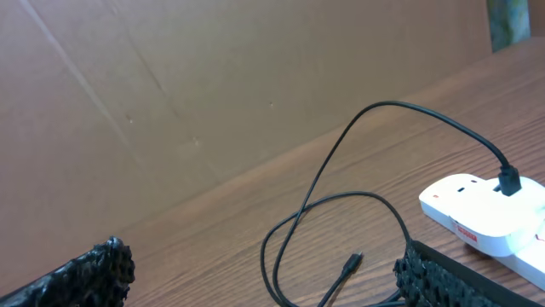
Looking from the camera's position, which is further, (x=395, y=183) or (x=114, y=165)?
(x=114, y=165)

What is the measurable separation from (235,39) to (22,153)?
546 millimetres

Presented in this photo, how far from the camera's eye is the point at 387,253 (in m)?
0.30

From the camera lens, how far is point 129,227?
69.7 cm

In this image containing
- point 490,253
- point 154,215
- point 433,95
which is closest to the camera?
point 490,253

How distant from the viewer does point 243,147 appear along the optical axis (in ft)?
2.10

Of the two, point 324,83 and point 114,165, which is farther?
point 114,165

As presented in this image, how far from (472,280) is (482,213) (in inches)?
8.29

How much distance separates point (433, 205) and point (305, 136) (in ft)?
1.21

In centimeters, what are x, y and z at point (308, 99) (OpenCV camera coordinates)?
(8.5, -11.7, 61.0)

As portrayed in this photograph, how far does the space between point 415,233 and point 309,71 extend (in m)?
0.39

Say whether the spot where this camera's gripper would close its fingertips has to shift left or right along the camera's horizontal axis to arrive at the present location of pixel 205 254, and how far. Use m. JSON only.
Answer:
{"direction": "left", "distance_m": 0.105}

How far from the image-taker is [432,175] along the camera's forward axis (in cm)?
36.8

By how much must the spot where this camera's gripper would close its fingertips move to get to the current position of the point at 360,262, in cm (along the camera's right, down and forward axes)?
(10.1, 8.7, 21.2)

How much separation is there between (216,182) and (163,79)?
26.0cm

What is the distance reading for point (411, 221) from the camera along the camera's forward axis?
320 mm

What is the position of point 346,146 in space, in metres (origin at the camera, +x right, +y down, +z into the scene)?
(0.150, -0.012, 0.544)

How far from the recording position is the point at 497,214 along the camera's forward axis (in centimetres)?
22.2

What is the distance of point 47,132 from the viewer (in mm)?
606

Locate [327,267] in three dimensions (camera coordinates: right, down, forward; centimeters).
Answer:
(6.7, 13.4, 32.1)

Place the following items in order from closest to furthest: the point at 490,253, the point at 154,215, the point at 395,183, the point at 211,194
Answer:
the point at 490,253, the point at 395,183, the point at 211,194, the point at 154,215

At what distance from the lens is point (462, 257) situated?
0.26 meters

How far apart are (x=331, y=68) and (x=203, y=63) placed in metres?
0.27

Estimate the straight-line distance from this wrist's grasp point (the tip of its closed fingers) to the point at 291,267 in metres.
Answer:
0.28

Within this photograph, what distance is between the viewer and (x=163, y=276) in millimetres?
453

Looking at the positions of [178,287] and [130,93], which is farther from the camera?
[130,93]

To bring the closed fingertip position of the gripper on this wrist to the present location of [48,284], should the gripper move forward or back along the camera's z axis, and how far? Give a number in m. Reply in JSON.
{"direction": "back", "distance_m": 0.032}
